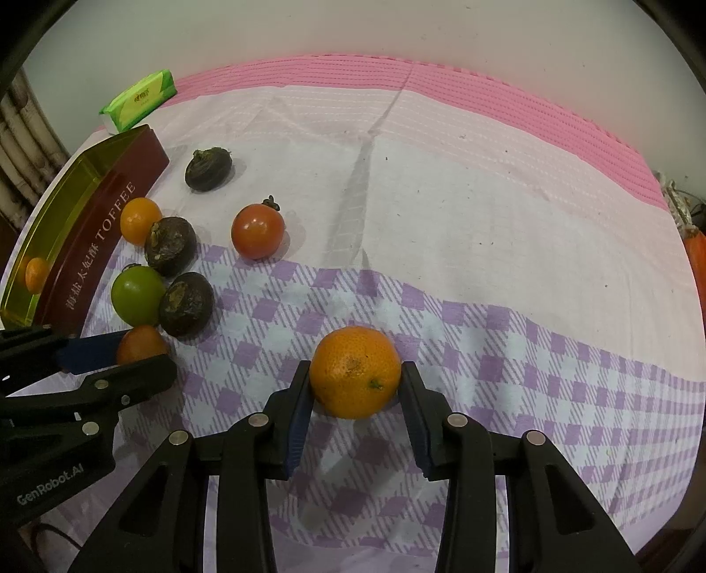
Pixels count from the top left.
### Compute the depth of the spot at [250, 412] in camera coordinates.
11.9 cm.

### Compute the depth of the spot at [416, 361] in camera coordinates.
12.9 cm.

### Compute the depth of the spot at [298, 153] in camera coordinates.
19.4 cm.

### Compute the depth of the spot at [445, 347] in camera coordinates.
13.2 cm.

